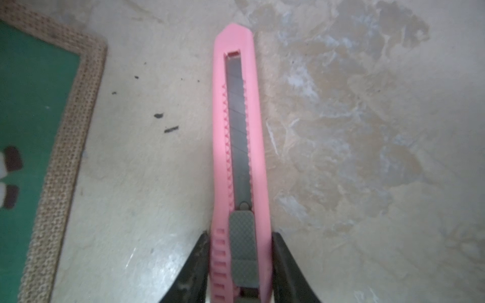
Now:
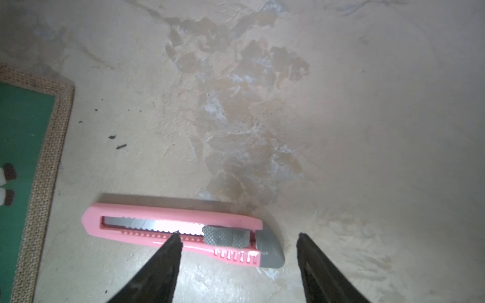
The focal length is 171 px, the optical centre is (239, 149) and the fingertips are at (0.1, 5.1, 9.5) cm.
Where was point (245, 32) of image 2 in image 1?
out of view
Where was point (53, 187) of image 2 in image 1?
[74, 184]
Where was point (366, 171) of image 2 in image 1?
out of view
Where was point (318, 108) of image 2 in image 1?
[443, 86]
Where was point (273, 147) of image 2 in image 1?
[382, 137]
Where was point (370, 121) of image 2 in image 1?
out of view
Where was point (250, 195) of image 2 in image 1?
[351, 203]
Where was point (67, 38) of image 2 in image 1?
out of view
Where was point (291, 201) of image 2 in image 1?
[408, 213]
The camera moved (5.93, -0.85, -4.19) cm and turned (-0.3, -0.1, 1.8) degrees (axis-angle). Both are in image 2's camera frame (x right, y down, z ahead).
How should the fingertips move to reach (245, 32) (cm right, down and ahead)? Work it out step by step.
Match in image 1: out of view, so can't triangulate
Estimated depth: about 15.3 cm
Right of the camera: about 0.5 cm
Down from the camera: about -9.8 cm
From the fingertips = (right, down, depth) - fingertips = (0.5, -9.8, 15.3) - (0.1, 5.1, 9.5) = (0.4, -14.9, 5.8) cm
Is that point where the fingertips would close? no
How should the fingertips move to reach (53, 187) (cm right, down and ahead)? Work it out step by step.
Match in image 1: (74, 184)
Lens distortion: small
With the camera's turn undone = (74, 184) rotated by (0.3, 0.1, -1.8) degrees = (76, 188)
Shift in x = 76 - 53 = 23 px
Pixels from centre = 76 - 239 = -163 px
Depth = (focal length * move right - pixels from centre * move ahead) / shift = (171 * 5.93 - (-163) * (-4.19)) / 23 = (1014.03 - 682.97) / 23 = 331.06 / 23 = 14.4 cm
Right of the camera: about -15.7 cm
Down from the camera: about 3.0 cm
From the fingertips = (right, down, depth) - fingertips = (-15.7, 3.0, 14.4) - (0.1, 5.1, 9.5) = (-15.8, -2.1, 4.9) cm
Is that point where the fingertips would close? no
